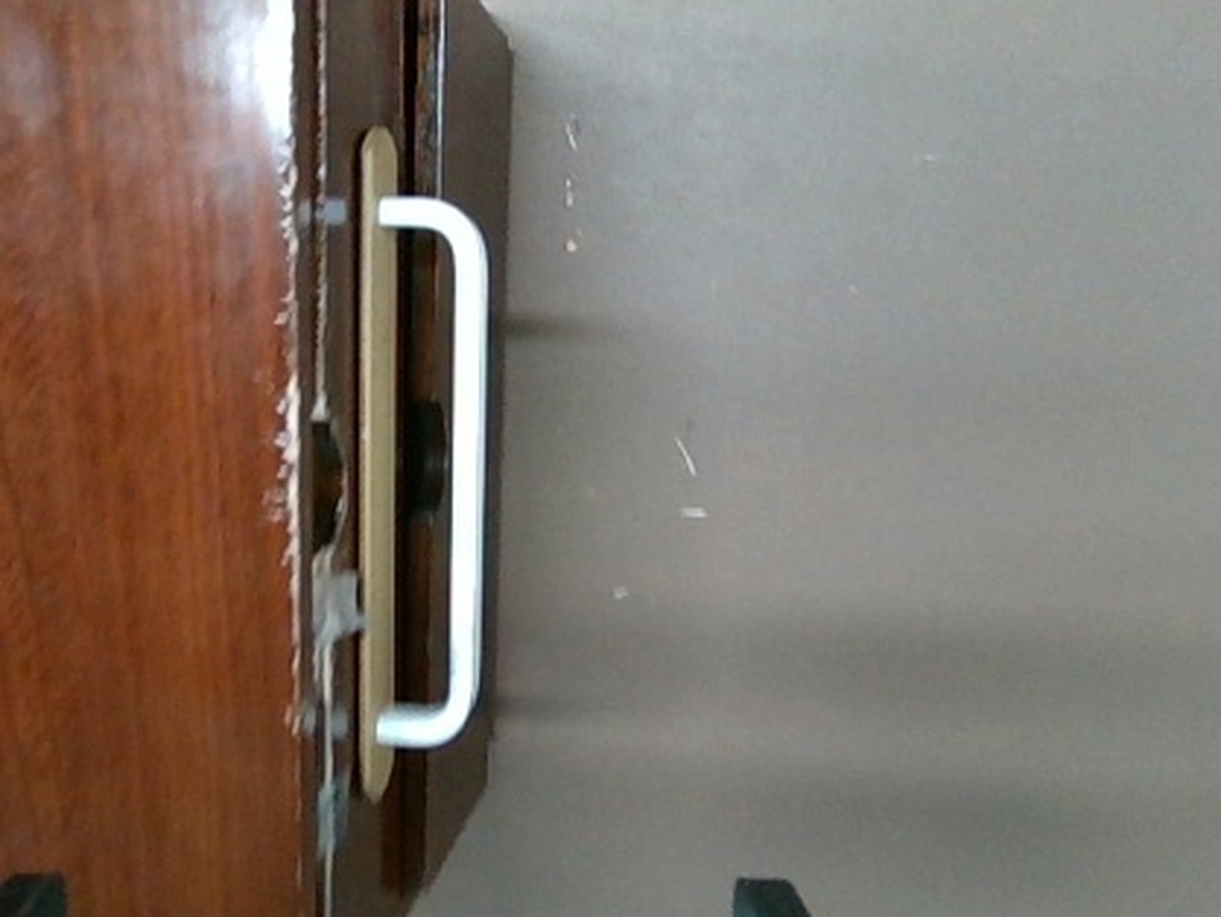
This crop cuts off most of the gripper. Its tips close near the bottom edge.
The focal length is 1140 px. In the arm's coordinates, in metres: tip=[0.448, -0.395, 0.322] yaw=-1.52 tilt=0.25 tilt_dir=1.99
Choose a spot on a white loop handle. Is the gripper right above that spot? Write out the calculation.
White loop handle: at (410, 725)
Where the gripper would land: (633, 485)
Gap right in the image ≈ -0.052 m
Gap up in the image ≈ -0.046 m
Image right, in the arm's axes = (cos(yaw), sin(yaw)) = (cos(-1.52), sin(-1.52)) = (0.051, -0.999)
Image up, in the arm's axes = (-sin(yaw), cos(yaw)) = (0.999, 0.051)
Move = gap right * image right + gap up * image up = -0.052 * (0.051, -0.999) + (-0.046) * (0.999, 0.051) = (-0.049, 0.050) m
Goal = tip + move = (0.448, -0.395) + (-0.049, 0.050) = (0.399, -0.345) m
Length of the move = sqrt((-0.049)^2 + 0.050^2) = 0.070 m
Lined up (within 0.02 m)? 0.070 >= 0.02, so no
